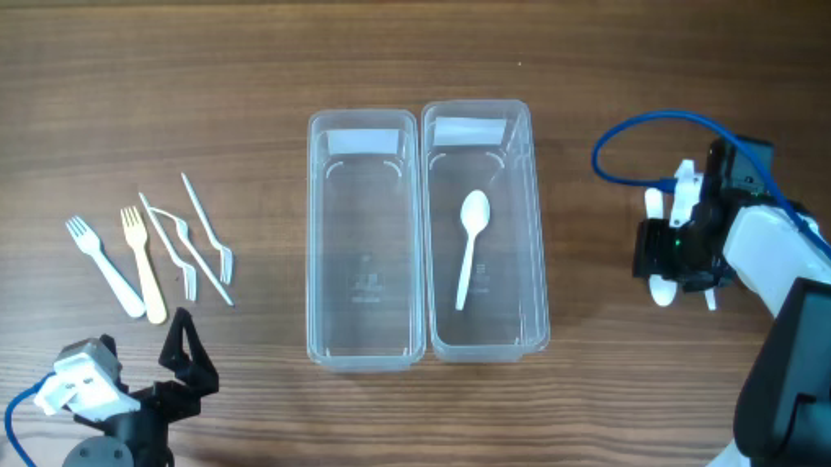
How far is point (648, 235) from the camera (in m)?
0.856
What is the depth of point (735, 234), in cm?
65.8
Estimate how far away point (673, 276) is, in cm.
85.1
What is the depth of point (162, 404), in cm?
69.0
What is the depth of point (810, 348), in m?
0.478
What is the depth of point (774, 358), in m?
0.502
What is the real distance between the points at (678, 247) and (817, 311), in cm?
34.9
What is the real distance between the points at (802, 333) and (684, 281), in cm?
39.3
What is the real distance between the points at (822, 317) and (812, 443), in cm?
8.1
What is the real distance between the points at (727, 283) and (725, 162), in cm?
15.7
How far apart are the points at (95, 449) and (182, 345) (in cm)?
13.7
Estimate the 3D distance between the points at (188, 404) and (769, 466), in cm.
48.3
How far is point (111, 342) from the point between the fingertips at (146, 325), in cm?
4.8
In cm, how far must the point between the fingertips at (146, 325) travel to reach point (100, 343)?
5.0
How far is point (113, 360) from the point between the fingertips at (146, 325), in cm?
5.3
